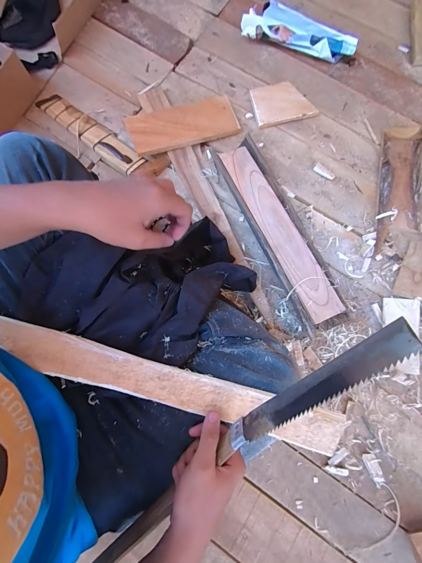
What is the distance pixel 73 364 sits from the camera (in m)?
0.328

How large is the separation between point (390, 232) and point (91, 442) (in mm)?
651

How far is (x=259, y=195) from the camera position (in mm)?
533

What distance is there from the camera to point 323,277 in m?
0.486

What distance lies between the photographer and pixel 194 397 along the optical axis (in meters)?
0.319

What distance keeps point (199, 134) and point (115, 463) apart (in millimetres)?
620

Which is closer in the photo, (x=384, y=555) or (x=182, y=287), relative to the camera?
(x=182, y=287)

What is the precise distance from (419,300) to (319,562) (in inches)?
19.31

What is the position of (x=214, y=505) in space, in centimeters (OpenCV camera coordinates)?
(0.4, 22.6, 26.7)

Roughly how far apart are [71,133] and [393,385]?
2.850 feet

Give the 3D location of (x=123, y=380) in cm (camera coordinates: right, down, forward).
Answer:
(-10.6, 12.1, 32.4)

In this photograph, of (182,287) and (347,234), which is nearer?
(182,287)

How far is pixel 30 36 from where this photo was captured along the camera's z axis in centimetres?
67.6

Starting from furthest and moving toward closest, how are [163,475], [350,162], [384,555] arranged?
[350,162] > [384,555] > [163,475]

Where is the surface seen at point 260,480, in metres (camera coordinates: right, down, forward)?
(0.089, 0.359, 0.480)

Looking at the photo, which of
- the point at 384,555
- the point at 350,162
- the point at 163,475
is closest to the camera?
the point at 163,475

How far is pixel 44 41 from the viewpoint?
2.232 ft

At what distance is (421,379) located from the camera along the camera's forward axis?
51.0 cm

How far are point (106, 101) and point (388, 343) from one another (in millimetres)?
767

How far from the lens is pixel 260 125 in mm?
619

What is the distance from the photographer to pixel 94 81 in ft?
2.193

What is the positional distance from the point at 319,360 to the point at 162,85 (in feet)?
2.355

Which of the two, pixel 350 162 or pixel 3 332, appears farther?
pixel 350 162
